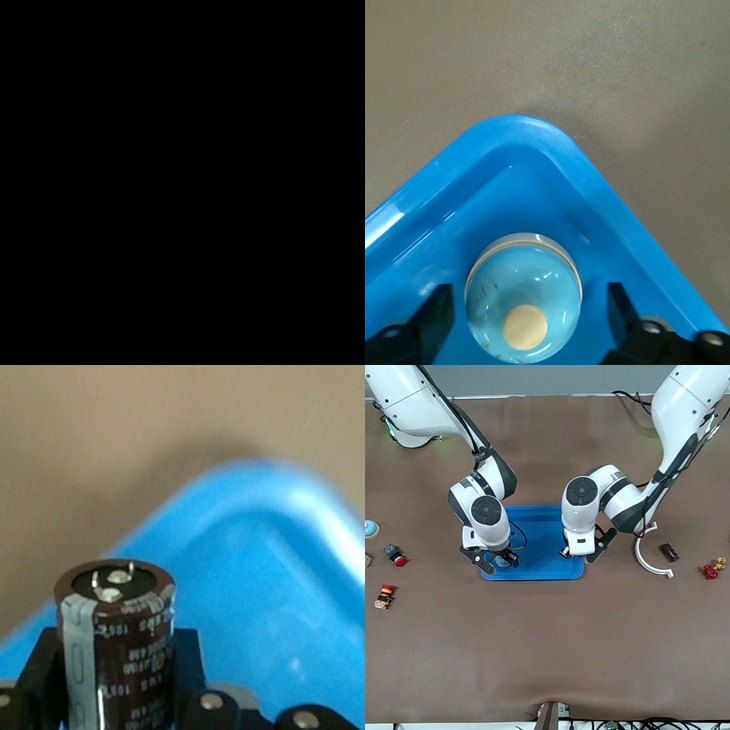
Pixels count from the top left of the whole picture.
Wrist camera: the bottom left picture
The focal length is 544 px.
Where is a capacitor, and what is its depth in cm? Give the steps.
Position in the image: (117, 664)
Endpoints: (65, 666), (172, 666)
Size in the image = 172 - 65 = 107 px
Physical size ~ 2.6 cm
Distance = focal length * physical size / size in the image = 544 * 2.6 / 107 = 13.2 cm
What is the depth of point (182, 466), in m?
0.210
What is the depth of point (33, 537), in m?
0.213
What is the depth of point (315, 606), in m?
0.213
